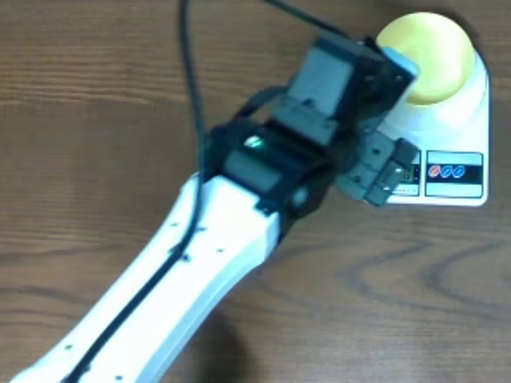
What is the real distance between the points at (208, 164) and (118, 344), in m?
0.13
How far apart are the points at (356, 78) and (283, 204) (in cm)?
12.3
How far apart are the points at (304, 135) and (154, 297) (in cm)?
17.2
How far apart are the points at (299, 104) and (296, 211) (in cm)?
8.3
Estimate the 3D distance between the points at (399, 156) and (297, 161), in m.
0.20
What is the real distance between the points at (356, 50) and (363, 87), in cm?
3.4
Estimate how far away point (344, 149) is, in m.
0.63
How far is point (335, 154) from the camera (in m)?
0.61
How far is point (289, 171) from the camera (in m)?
0.52
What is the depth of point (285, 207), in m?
0.52
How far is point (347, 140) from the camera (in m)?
0.65
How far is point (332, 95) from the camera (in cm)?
56.6
